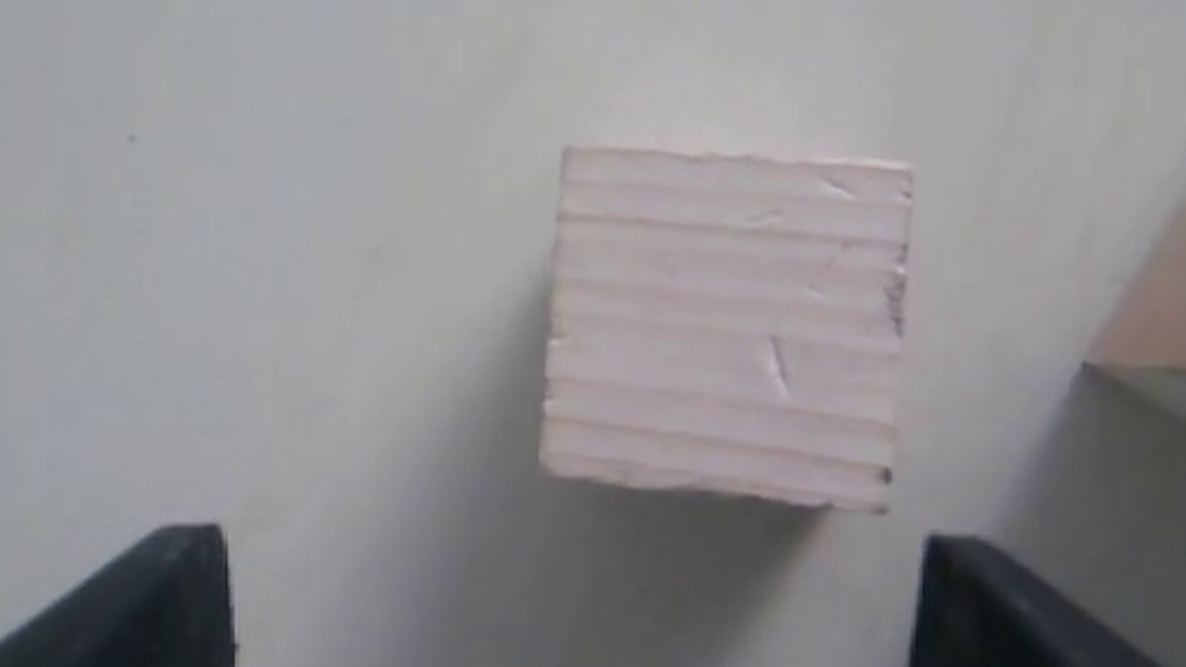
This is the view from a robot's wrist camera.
Q: I'm about to grab the wood cube at <727, 333>. How wide is it, in m? Leave out the unit.
A: 0.049
